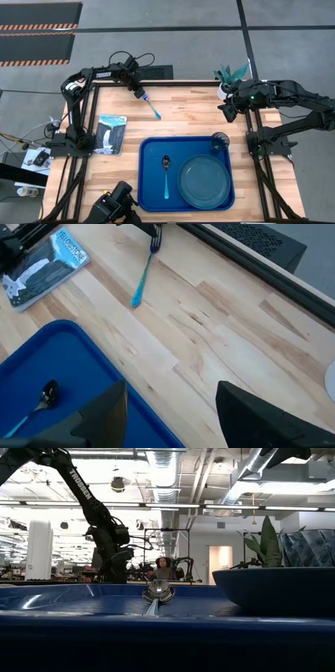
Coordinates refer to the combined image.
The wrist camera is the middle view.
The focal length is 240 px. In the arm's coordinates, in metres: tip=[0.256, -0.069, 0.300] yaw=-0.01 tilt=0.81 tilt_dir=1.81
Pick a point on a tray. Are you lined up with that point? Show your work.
Tray: pixel (60, 365)
Spot straight below the gripper: (207, 439)
Gap right in the picture ~ -0.285 m
Gap up in the picture ~ 0.150 m
Picture right, in the arm's axes = (cos(yaw), sin(yaw)) = (cos(-0.01), sin(-0.01)) = (1.000, -0.010)
Picture up, in the arm's axes = (-sin(yaw), cos(yaw)) = (0.010, 1.000)
Move = gap right * picture right + gap up * picture up = -0.285 * (1.000, -0.010) + 0.150 * (0.010, 1.000) = (-0.283, 0.153) m
Goal = tip + move = (0.256, -0.069) + (-0.283, 0.153) = (-0.027, 0.084) m
Distance to move = sqrt((-0.283)**2 + 0.153**2) = 0.322 m
Lined up (within 0.02 m)? 0.322 >= 0.02, so no
